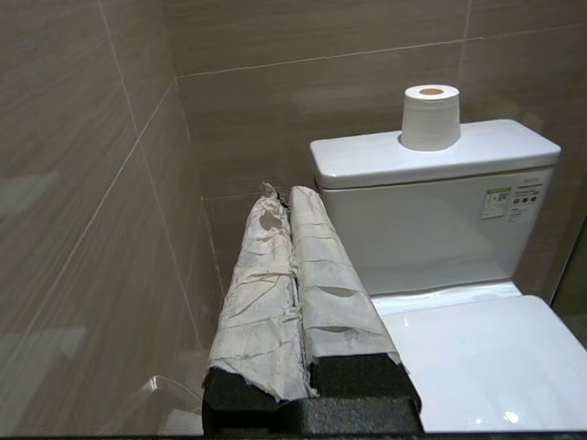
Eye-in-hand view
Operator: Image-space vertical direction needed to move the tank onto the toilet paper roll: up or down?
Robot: up
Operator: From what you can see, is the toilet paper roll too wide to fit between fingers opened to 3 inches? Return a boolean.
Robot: true
